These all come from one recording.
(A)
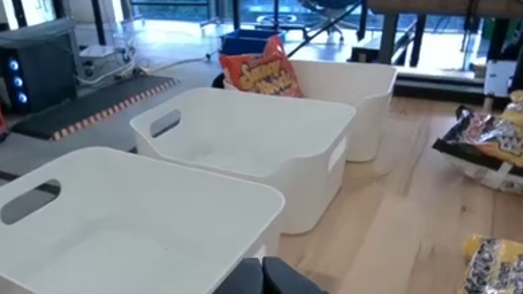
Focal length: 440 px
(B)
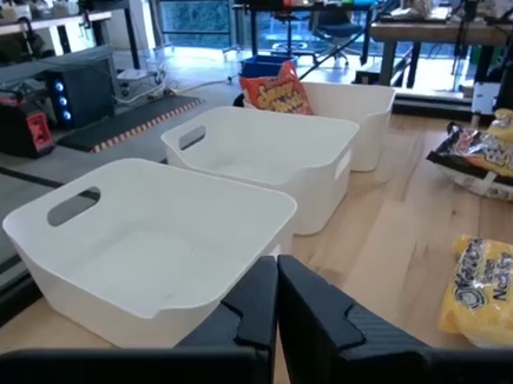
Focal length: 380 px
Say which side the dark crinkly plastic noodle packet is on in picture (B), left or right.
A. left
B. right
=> B.
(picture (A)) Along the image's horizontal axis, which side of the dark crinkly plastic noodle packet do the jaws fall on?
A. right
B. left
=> B.
